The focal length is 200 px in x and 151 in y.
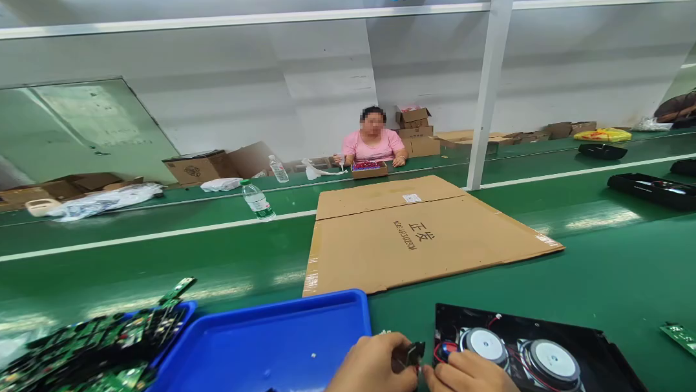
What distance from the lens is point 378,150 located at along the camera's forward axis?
1.537 m

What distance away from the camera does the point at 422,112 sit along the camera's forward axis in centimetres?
269.2

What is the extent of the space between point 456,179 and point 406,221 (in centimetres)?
50.0

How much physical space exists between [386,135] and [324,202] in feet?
3.268

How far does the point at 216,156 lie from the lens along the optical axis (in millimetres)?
3339

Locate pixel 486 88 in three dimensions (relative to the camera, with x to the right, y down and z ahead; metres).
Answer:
(0.451, -0.464, 0.585)

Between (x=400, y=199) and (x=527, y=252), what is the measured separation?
0.470 meters

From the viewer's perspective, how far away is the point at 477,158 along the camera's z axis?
0.733 meters

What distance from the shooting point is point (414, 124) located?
2.797 m

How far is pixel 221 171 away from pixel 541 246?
402.3 centimetres

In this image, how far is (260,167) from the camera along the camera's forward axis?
11.159 ft

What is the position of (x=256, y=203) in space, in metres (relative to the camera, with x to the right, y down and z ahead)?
(-0.576, 0.062, 1.423)

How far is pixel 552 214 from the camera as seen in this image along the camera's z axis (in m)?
0.594

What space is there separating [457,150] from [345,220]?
1.097 meters

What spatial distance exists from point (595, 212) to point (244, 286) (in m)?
1.113

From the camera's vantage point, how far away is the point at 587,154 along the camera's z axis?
41.04 inches

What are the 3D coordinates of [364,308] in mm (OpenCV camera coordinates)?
(33, 281, 394)

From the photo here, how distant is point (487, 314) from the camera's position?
0.969ft
